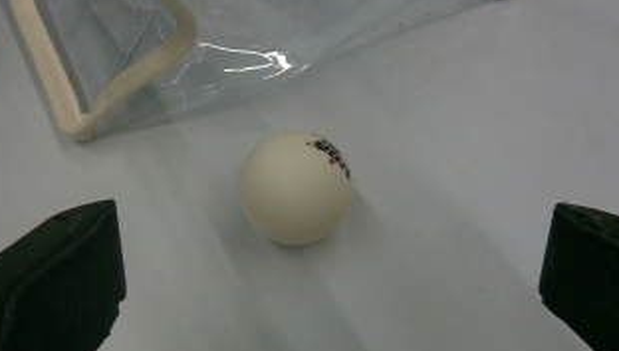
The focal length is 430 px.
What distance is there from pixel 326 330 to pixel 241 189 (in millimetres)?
56

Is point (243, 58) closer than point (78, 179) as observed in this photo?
No

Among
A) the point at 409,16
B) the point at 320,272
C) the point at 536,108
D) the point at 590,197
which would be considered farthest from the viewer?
the point at 409,16

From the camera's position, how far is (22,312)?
5.6cm

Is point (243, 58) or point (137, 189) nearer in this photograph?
point (137, 189)

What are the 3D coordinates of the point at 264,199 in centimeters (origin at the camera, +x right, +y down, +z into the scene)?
(-1.5, 0.8, 13.9)

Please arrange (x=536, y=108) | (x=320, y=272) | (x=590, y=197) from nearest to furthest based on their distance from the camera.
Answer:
(x=320, y=272), (x=590, y=197), (x=536, y=108)

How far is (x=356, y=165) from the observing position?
18.3cm

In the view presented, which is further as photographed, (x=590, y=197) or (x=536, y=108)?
(x=536, y=108)

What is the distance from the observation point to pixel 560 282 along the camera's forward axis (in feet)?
0.280

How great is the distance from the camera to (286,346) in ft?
0.466

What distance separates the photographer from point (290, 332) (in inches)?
5.69

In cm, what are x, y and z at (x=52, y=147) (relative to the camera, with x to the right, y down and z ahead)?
(-10.8, -1.2, 17.7)

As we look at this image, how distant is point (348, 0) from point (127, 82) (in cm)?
13.3

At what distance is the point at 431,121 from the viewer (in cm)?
19.9

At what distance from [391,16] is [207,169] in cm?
13.3

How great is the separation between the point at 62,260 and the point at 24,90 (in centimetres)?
16.6

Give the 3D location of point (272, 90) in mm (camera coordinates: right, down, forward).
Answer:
(-17, -40, 202)

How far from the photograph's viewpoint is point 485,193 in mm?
180

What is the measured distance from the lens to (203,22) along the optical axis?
22.4cm

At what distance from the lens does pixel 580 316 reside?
0.269 feet

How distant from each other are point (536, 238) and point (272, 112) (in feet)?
0.396

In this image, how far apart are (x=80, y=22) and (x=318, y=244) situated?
0.168 metres
